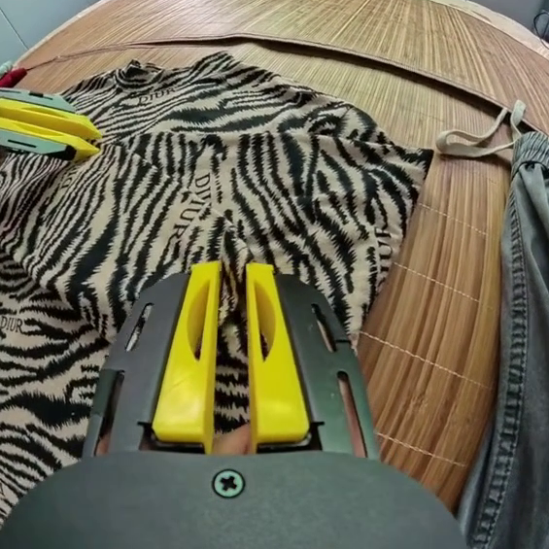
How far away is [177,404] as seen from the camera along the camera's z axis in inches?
2.43

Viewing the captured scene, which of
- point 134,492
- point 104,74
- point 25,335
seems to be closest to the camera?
point 134,492

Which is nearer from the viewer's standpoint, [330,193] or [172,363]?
[172,363]

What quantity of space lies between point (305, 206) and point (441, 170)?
0.451 feet

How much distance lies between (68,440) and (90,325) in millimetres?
89

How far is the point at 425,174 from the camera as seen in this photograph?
184 mm

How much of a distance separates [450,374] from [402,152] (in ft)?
0.528

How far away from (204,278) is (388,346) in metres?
0.123

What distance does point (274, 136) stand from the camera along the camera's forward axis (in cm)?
20.6

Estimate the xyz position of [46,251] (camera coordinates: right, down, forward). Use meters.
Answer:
(-0.190, -0.021, 0.175)

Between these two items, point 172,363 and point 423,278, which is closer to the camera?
point 172,363

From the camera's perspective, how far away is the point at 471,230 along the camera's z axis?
18.6 cm

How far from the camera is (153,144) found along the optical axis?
216 mm

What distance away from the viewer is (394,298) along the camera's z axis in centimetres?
17.2

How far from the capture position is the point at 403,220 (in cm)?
17.6

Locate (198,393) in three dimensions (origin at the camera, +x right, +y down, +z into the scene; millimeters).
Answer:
(-19, 31, 65)

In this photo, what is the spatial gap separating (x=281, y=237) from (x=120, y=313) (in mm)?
117

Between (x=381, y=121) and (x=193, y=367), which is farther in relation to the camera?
(x=381, y=121)

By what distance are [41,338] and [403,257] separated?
282 mm

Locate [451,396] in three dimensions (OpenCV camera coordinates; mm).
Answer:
(116, 76, 145)

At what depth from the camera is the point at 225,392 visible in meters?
0.147

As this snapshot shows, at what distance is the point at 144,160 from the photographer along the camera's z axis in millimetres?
208

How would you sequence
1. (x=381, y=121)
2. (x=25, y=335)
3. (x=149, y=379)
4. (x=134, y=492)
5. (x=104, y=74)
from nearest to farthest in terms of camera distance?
(x=134, y=492) → (x=149, y=379) → (x=25, y=335) → (x=381, y=121) → (x=104, y=74)
